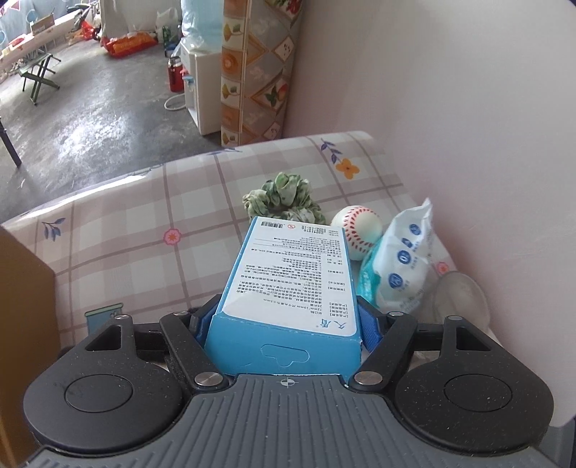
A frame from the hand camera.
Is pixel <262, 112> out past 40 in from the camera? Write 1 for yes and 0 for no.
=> 0
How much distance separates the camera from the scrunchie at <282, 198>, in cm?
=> Somewhere near 28.3 cm.
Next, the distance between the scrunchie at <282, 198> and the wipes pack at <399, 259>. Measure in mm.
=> 136 mm
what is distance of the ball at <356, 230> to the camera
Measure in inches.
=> Roughly 9.9 in.
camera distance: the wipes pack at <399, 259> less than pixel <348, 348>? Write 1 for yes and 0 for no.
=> 0
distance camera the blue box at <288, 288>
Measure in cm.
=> That's 12.6 cm.
